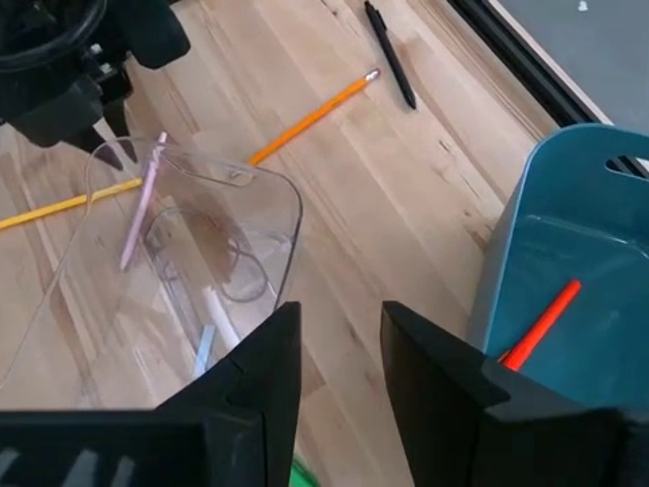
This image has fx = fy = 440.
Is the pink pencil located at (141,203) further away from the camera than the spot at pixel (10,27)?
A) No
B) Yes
B)
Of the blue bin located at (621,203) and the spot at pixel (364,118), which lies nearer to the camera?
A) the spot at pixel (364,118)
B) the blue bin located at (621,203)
B)
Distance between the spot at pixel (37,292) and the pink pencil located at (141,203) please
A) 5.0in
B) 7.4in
A)
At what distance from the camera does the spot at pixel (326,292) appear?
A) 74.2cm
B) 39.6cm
B)
